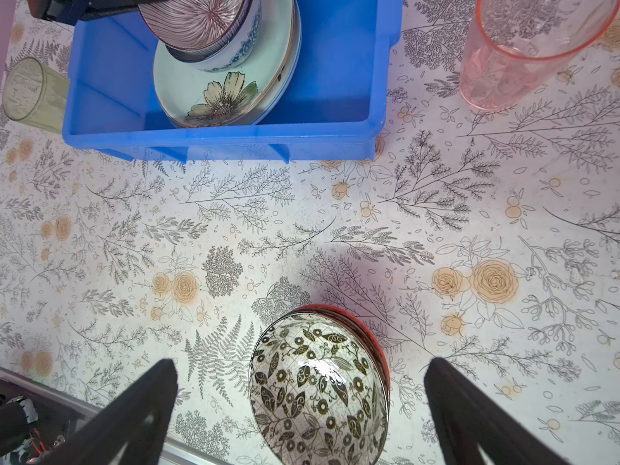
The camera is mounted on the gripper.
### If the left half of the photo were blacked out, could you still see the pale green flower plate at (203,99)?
no

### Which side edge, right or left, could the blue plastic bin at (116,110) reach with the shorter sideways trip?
left

